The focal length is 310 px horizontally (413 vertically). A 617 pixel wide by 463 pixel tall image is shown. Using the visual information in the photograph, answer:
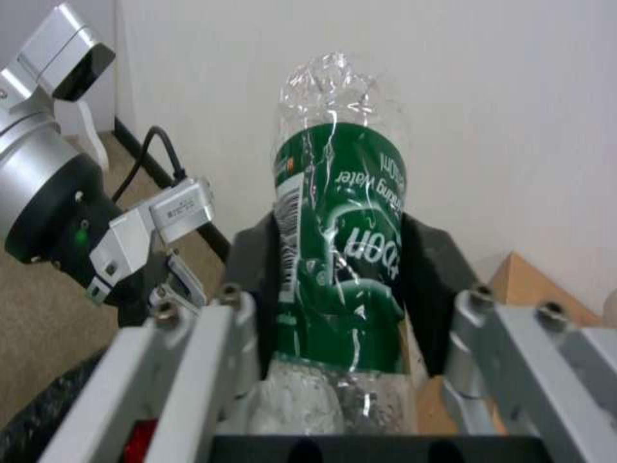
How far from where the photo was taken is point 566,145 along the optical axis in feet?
1.344

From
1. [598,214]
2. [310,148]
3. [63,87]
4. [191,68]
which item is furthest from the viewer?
[191,68]

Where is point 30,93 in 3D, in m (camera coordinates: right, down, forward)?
(-0.164, -0.061, 0.183)

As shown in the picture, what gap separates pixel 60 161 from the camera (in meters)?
0.192

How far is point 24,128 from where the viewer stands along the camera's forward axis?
0.601 ft

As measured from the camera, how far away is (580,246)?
428 mm

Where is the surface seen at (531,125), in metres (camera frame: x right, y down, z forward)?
(0.304, -0.111, 0.425)

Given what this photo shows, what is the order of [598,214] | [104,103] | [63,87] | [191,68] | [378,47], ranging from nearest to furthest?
1. [63,87]
2. [598,214]
3. [378,47]
4. [191,68]
5. [104,103]

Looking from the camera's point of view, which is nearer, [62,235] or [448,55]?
[62,235]

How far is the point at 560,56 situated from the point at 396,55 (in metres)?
0.215

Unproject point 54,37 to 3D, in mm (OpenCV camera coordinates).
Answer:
(-151, -87, 184)

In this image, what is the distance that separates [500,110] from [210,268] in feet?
2.335

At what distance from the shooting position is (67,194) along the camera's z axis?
0.626ft

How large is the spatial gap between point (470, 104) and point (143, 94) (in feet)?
2.939

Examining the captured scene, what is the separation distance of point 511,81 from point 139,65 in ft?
3.091

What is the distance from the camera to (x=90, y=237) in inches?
7.91

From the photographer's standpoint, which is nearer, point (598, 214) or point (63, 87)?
point (63, 87)

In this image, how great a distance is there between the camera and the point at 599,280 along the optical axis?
425 millimetres

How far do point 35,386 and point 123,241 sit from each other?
534 mm

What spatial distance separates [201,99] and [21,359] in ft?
1.787

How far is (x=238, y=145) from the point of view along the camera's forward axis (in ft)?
2.500

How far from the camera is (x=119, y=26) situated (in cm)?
91.9

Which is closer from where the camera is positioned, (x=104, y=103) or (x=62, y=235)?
(x=62, y=235)
